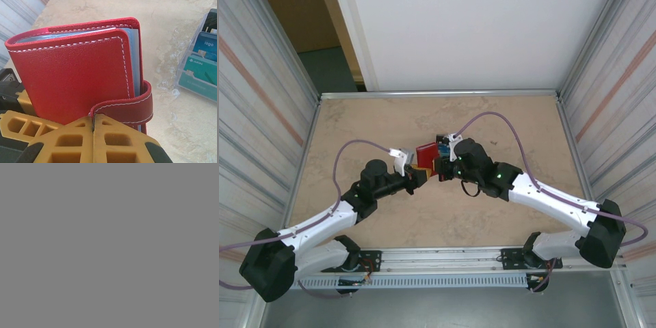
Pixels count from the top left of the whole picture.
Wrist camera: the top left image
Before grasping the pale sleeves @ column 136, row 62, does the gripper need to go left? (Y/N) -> N.
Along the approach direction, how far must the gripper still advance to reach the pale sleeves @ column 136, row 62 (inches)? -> 0.5 in.
